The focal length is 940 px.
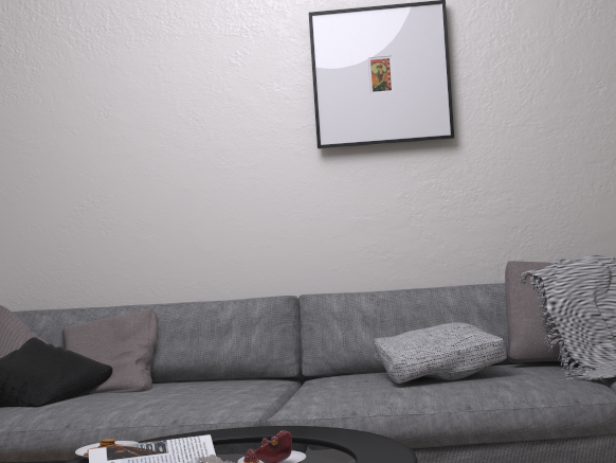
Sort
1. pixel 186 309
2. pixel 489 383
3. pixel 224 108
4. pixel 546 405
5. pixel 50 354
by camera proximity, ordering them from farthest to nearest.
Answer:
pixel 224 108
pixel 186 309
pixel 50 354
pixel 489 383
pixel 546 405

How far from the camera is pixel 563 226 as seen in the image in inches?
153

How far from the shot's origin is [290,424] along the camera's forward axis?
289 centimetres

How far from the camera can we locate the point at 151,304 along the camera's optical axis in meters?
3.85

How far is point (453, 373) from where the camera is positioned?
315 centimetres

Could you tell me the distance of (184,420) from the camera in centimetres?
298

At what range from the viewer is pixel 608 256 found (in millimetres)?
3513

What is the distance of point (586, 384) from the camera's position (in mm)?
2976

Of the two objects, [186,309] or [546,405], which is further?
[186,309]

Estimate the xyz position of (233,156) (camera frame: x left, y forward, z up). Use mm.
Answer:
(323, 4083, 326)

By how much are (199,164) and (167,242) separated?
1.20 ft

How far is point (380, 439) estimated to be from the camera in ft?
8.02

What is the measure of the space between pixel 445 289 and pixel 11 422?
1.67m

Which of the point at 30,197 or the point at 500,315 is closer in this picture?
the point at 500,315

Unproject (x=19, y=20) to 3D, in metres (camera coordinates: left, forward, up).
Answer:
(1.28, 4.21, 0.94)

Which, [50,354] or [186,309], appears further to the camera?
[186,309]

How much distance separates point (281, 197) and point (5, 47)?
141 cm

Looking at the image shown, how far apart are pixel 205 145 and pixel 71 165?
62cm

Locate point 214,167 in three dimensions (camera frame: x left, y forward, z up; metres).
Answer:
(0.41, 4.10, 0.28)

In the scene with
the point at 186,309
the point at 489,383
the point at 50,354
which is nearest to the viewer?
the point at 489,383

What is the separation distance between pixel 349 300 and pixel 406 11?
1232 mm

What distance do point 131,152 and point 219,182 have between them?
42 cm

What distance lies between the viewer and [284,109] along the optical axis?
405 cm
